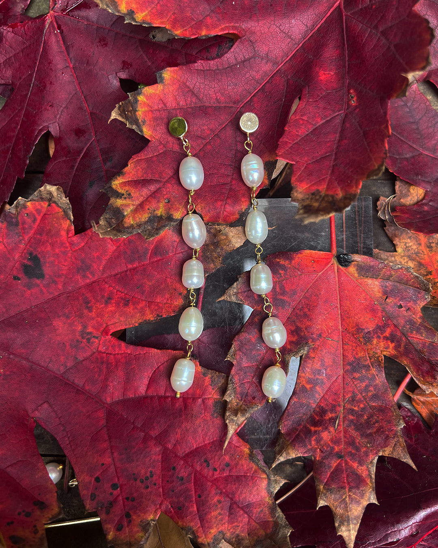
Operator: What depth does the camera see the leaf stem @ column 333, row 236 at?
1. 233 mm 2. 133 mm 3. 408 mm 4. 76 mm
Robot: 2.
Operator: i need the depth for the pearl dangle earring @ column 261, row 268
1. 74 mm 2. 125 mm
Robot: 2.
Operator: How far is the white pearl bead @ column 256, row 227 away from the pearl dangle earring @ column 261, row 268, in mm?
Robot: 12 mm
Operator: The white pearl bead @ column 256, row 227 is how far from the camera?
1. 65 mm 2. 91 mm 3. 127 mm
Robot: 3.
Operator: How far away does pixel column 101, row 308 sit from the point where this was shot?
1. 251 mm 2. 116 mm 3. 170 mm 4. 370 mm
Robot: 2.
